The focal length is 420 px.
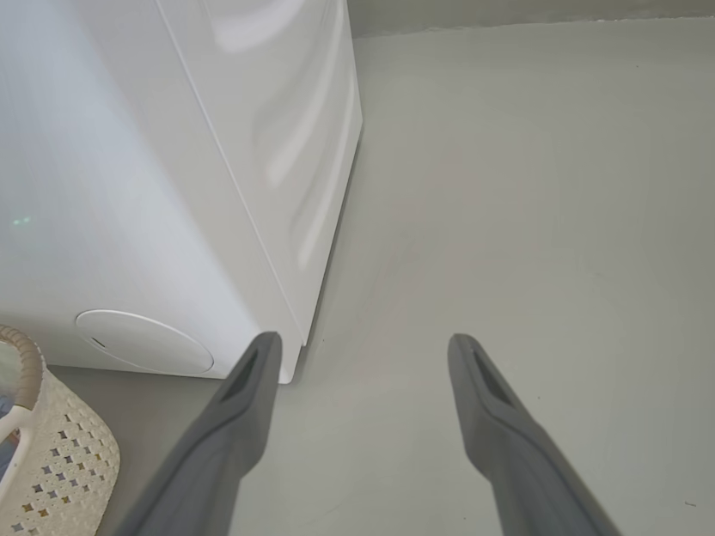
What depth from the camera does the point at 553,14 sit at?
82.7 cm

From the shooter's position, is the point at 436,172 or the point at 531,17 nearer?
the point at 436,172

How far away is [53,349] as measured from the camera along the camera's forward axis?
377 millimetres

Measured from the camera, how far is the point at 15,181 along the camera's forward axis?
0.711ft

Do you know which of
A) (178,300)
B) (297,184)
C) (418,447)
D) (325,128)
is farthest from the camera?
(325,128)

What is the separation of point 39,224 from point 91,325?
11.4 centimetres

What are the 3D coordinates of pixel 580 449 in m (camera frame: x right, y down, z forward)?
(0.175, 0.142, 0.317)

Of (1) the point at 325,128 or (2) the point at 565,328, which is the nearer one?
(2) the point at 565,328

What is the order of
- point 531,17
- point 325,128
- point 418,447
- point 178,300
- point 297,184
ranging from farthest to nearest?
point 531,17 → point 325,128 → point 297,184 → point 418,447 → point 178,300

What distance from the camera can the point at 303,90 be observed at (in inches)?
15.71

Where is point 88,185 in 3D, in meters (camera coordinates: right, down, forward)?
(-0.135, -0.041, 0.212)

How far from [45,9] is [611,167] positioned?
1.912ft

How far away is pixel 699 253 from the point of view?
435 millimetres

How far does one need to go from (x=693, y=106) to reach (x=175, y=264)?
2.361ft

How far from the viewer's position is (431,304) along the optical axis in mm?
433

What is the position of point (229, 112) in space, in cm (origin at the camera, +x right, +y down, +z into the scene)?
(-7.7, -9.3, 26.0)

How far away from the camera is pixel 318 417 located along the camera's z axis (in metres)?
0.36

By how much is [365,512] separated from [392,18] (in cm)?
89.0

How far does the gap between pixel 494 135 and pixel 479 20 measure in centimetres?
36.9

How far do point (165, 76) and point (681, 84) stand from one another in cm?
75.4

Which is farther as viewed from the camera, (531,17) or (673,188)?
(531,17)

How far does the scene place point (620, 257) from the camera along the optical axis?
0.45 m

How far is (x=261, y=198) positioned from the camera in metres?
0.31
